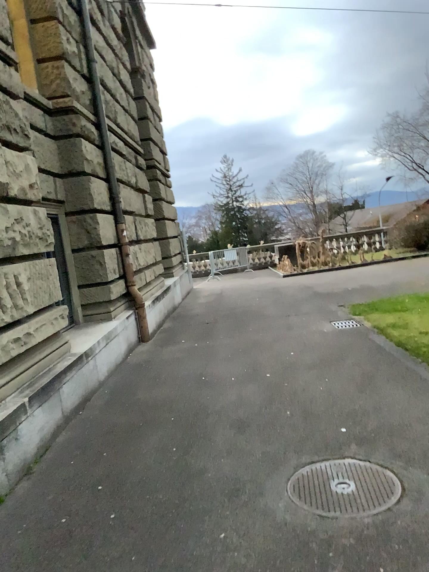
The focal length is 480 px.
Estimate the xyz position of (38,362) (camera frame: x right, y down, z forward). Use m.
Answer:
(-1.53, 0.72, 4.15)

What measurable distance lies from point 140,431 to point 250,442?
3.14 ft

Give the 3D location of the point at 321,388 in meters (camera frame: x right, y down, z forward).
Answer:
(1.02, 1.02, 4.47)

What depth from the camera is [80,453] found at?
11.8ft

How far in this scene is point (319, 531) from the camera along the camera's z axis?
7.79 feet

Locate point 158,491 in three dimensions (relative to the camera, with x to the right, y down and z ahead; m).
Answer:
(-0.34, 1.31, 2.94)

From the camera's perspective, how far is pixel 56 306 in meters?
4.76

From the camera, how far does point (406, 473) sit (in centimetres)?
283

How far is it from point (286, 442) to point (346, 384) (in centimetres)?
130

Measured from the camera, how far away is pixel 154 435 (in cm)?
380

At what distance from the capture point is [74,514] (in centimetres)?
278

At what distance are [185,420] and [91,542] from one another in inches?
64.9

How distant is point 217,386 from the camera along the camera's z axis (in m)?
4.92

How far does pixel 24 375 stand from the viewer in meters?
3.88

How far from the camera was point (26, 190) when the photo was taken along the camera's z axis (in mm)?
4383

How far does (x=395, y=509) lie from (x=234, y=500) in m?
0.87
